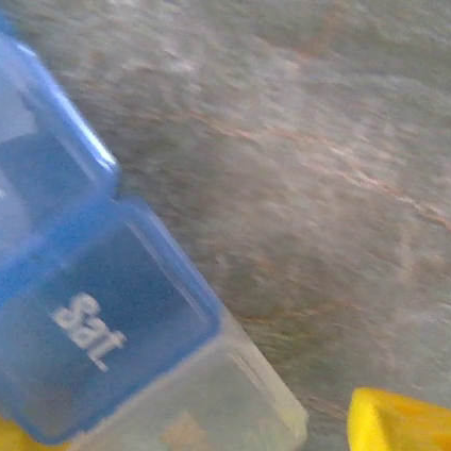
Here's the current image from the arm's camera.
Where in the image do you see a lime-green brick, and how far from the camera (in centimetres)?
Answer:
No lime-green brick in view
